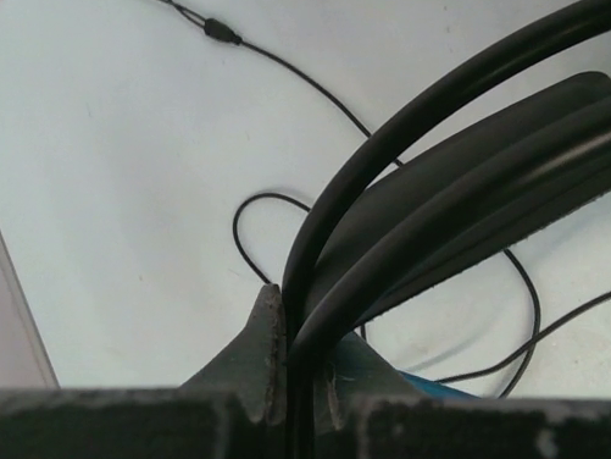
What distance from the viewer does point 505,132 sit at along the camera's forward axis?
84mm

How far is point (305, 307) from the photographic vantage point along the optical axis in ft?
0.34

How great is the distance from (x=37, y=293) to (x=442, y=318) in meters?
0.40

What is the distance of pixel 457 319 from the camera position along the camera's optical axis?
0.36m

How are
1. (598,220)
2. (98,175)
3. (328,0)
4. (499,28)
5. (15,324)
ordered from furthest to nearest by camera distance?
1. (15,324)
2. (98,175)
3. (328,0)
4. (499,28)
5. (598,220)

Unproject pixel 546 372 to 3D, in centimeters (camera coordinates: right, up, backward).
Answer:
(15.5, -9.2, -33.3)

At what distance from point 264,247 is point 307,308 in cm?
31.6

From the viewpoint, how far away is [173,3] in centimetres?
44.7

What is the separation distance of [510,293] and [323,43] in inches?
8.89

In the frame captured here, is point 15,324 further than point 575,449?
Yes

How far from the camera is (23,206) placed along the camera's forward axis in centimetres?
53.0

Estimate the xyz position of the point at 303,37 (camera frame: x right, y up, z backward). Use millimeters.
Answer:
(-2, 148, -404)

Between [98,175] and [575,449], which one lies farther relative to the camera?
[98,175]

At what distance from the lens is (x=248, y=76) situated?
424 mm

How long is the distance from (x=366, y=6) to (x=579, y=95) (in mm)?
339

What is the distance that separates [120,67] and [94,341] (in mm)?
254

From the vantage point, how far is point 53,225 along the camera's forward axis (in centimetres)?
51.3

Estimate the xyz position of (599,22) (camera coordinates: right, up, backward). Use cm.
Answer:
(4.6, 3.2, -8.1)

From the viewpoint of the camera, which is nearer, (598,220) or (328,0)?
(598,220)

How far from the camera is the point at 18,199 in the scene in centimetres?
53.3

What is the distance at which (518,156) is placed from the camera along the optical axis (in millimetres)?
68

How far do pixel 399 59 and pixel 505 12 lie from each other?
75mm

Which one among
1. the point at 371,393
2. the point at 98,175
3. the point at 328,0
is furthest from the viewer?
the point at 98,175
